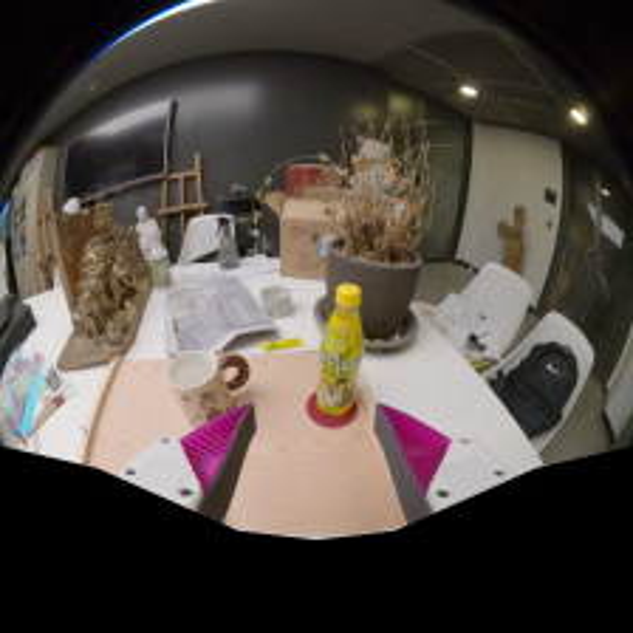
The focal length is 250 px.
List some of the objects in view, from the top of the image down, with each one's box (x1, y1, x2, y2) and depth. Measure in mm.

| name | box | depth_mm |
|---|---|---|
| wooden easel | [158, 153, 209, 246] | 1910 |
| cardboard box | [280, 198, 342, 280] | 768 |
| white chair | [178, 215, 235, 266] | 1591 |
| clear spray bottle | [218, 218, 240, 268] | 888 |
| gray plant pot | [325, 240, 421, 339] | 493 |
| white chair | [458, 263, 531, 353] | 1101 |
| newspaper | [164, 274, 277, 356] | 626 |
| yellow bottle | [316, 283, 365, 415] | 318 |
| beige mug | [170, 350, 249, 427] | 374 |
| wooden board | [85, 350, 407, 537] | 303 |
| red round coaster | [305, 393, 359, 427] | 398 |

